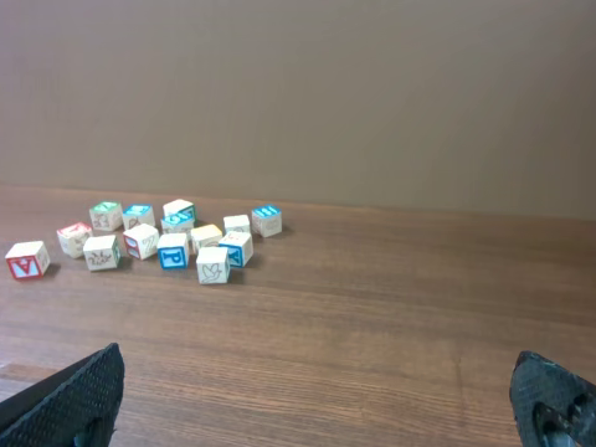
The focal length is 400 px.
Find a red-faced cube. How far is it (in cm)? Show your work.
Pixel: (27, 258)
Edges: (25, 242), (29, 279)
Size in the image = √((29 - 25)² + (279 - 242)²) = 37 px
True size ≈ 4.2 cm
Depth = focal length × true size / size in the image = 400 × 4.2 / 37 = 45.4 cm
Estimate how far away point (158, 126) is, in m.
0.618
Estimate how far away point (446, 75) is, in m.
0.528
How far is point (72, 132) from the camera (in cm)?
64.3
